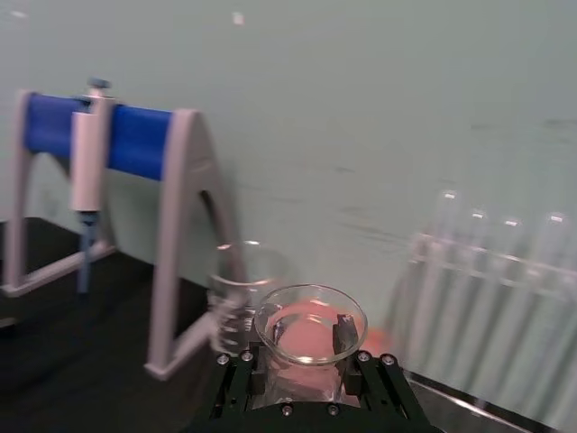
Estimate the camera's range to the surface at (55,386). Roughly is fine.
About 0.36 meters from the camera.

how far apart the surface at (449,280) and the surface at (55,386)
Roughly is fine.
Somewhere around 0.42 meters.

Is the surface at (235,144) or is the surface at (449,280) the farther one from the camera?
The farther one is the surface at (235,144).

